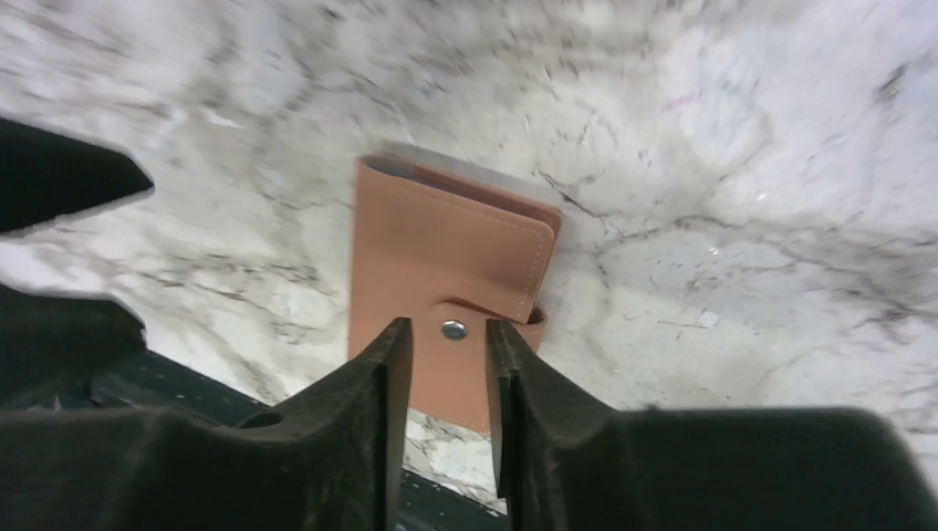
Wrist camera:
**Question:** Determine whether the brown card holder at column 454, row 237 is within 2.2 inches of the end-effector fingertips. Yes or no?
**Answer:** Yes.

